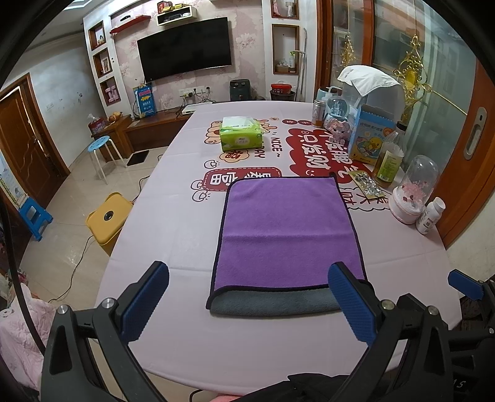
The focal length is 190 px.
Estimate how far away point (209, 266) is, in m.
0.350
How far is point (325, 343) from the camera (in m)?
0.238
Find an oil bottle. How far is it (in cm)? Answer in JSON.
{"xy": [389, 157], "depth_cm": 39.3}
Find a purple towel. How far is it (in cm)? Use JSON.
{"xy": [287, 228], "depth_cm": 39.0}
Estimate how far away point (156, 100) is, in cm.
203.1
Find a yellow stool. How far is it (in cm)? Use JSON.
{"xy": [106, 219], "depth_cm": 84.3}
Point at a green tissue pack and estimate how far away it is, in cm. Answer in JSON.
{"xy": [241, 134], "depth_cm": 56.1}
